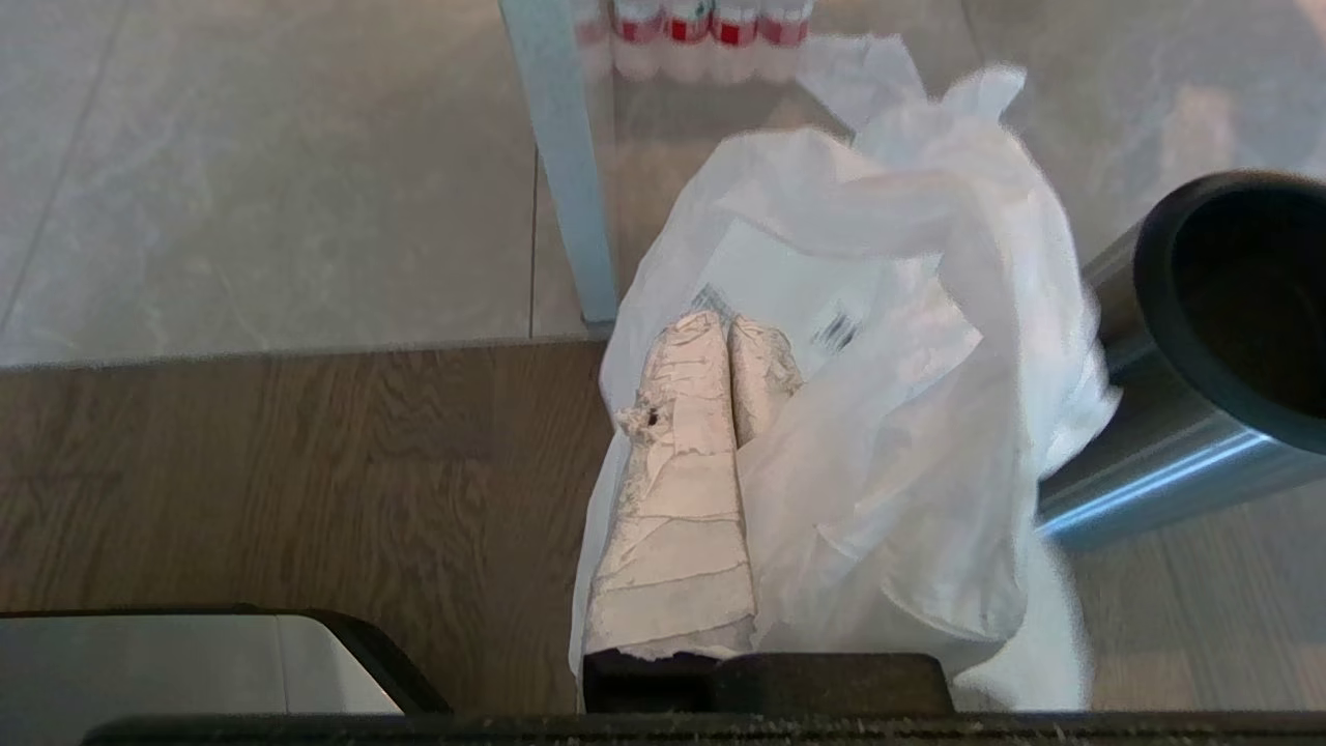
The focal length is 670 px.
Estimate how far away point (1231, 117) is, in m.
0.903
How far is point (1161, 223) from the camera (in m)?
0.475
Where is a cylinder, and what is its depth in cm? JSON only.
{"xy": [1208, 281], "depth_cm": 54.5}
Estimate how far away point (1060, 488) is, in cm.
60.4
